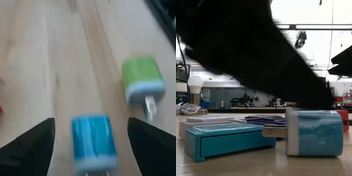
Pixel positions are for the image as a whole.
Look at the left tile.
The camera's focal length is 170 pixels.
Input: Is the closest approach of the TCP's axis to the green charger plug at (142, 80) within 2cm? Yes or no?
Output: No.
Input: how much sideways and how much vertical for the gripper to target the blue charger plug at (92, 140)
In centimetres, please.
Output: 0.1cm to the left and 1.0cm down should do it.
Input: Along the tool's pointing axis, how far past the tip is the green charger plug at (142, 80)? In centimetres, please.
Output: Approximately 3.2cm.
